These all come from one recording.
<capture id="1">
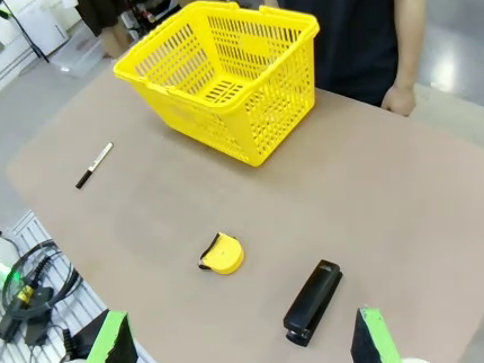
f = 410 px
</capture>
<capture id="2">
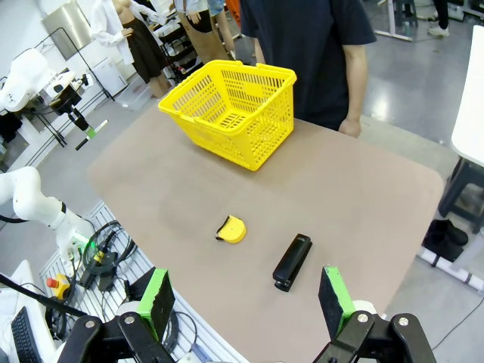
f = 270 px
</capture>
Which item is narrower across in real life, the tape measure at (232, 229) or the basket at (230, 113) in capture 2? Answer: tape measure
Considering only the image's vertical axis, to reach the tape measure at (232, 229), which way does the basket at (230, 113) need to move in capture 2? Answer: down
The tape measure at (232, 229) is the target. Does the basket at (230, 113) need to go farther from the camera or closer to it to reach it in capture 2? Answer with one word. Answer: closer
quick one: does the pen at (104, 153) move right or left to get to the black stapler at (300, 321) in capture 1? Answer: right
